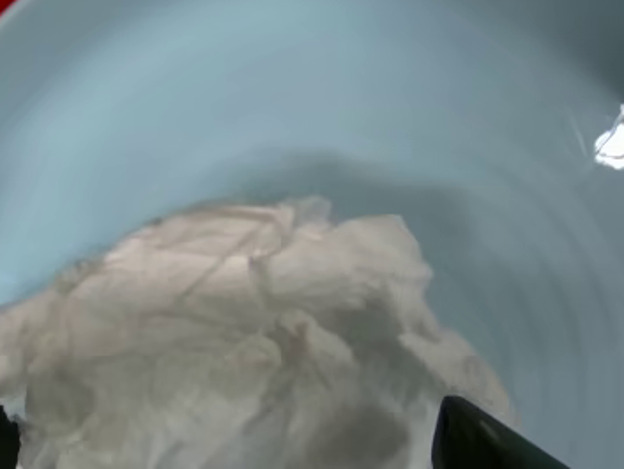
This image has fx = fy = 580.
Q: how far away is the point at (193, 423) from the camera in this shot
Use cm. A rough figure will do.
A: 10 cm
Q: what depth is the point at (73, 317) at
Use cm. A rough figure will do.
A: 10 cm
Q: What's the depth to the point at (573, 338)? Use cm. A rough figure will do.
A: 12 cm
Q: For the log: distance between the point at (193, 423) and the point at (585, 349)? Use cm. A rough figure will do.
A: 8 cm
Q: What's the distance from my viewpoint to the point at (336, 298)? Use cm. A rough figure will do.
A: 11 cm
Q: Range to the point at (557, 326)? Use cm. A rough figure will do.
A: 12 cm
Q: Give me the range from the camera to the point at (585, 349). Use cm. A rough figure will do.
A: 13 cm
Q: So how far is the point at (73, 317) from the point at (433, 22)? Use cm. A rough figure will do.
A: 9 cm
